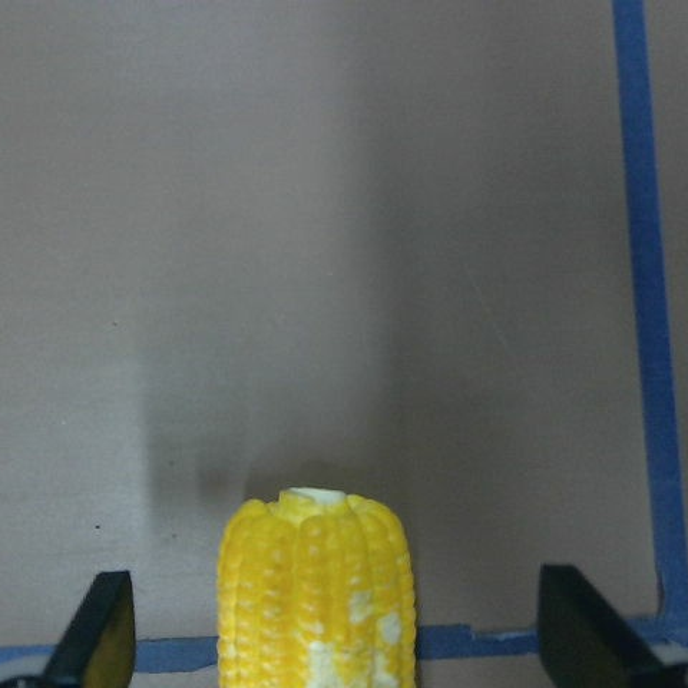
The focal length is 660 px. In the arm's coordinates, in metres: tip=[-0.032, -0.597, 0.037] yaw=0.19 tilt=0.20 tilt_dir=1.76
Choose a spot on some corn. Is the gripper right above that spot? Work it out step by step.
Corn: at (314, 569)
Going straight down, the gripper lands at: (330, 584)
Error right in the picture ≈ -0.004 m
Error up in the picture ≈ 0.005 m
Picture right, in the arm's axes = (cos(yaw), sin(yaw)) = (cos(0.19), sin(0.19)) = (0.982, 0.189)
Picture up, in the arm's axes = (-sin(yaw), cos(yaw)) = (-0.189, 0.982)
Move = error right · picture right + error up · picture up = -0.004 · (0.982, 0.189) + 0.005 · (-0.189, 0.982) = (-0.005, 0.004) m
Goal = tip + move = (-0.032, -0.597) + (-0.005, 0.004) = (-0.037, -0.593) m
Distance to move = √((-0.005)² + 0.004²) = 0.006 m
Lined up (within 0.02 m)? 0.006 < 0.02, so yes
